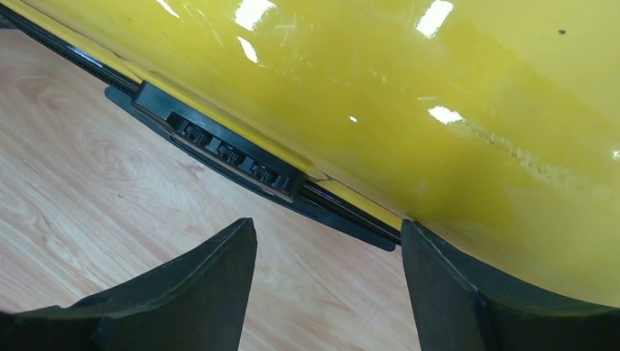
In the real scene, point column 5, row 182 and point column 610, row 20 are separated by 438 millimetres, point to point.
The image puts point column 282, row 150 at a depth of 157 millimetres.
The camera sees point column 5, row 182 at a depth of 356 millimetres.
